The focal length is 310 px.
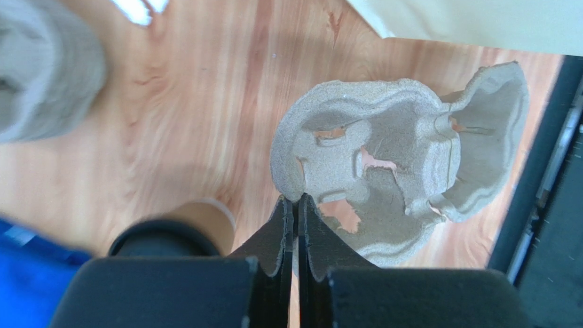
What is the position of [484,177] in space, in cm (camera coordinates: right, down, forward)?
(12.1, 0.9, 18.7)

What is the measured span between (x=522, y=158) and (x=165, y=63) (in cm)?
34.7

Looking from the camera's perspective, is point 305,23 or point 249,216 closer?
point 305,23

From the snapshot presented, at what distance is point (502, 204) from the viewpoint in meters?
0.29

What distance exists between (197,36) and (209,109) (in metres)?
0.07

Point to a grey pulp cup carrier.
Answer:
(389, 170)

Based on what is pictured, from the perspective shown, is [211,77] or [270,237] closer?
[270,237]

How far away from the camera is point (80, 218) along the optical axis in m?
0.32

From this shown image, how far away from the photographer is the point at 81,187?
1.026ft

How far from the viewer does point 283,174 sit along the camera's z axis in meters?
0.13

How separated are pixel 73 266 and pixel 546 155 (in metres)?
0.47

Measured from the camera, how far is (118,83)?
289mm

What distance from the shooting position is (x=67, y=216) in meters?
0.32

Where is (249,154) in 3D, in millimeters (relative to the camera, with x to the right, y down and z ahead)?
(-40, -9, 296)

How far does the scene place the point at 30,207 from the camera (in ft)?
1.05

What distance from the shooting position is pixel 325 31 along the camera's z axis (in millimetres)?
270

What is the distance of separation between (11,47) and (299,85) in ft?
0.75
